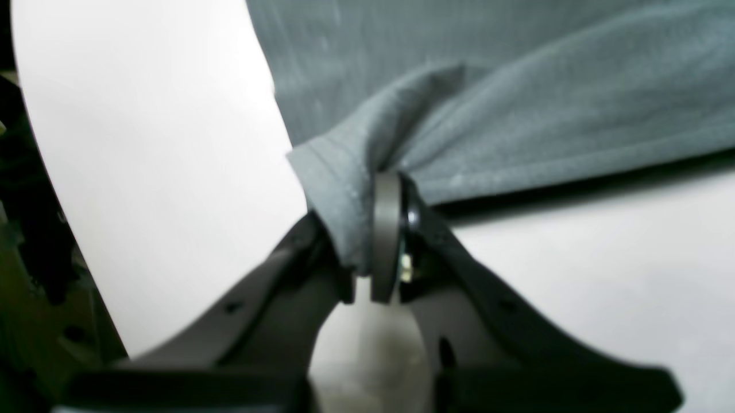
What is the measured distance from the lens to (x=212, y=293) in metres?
0.225

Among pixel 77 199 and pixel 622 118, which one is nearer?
pixel 622 118

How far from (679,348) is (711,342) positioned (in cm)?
1.6

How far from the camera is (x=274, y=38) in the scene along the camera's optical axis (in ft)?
0.556

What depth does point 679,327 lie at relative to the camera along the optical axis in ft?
0.552

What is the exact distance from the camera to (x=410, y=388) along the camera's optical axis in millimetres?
213

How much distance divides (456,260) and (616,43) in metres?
0.133

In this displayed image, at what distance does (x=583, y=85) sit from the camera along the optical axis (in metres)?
0.140

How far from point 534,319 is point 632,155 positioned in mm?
129

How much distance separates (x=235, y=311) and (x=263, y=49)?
0.158m

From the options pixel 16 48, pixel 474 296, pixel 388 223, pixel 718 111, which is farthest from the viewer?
pixel 16 48

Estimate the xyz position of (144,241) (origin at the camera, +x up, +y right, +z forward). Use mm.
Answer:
(-23, -167, 227)

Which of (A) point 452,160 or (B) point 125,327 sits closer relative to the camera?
(A) point 452,160

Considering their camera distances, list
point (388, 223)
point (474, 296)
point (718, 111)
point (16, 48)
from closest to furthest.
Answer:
1. point (474, 296)
2. point (388, 223)
3. point (718, 111)
4. point (16, 48)

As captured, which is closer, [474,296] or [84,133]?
[474,296]

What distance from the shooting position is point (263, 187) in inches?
7.65

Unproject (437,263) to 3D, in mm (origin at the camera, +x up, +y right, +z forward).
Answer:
(-14, 17, 83)

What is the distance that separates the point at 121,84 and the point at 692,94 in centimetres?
31.0

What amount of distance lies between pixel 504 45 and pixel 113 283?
31.5cm

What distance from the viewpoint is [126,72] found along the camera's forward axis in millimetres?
195

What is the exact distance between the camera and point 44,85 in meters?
0.212

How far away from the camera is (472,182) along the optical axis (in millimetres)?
150

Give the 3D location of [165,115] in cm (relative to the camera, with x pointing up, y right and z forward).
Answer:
(6.0, -13.2, 19.7)
